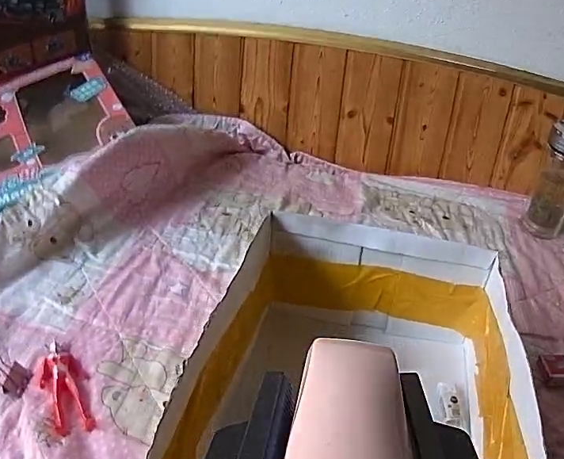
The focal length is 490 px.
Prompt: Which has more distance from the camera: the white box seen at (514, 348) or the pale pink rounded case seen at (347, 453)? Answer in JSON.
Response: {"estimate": "white box"}

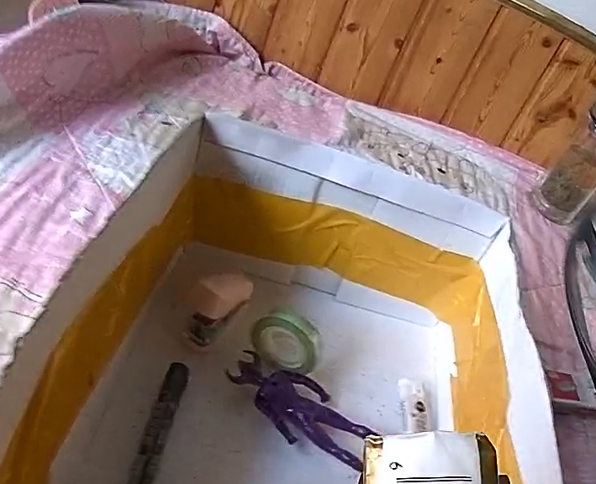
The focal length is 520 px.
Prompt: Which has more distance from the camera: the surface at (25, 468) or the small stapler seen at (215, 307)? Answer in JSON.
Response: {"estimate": "small stapler seen at (215, 307)"}

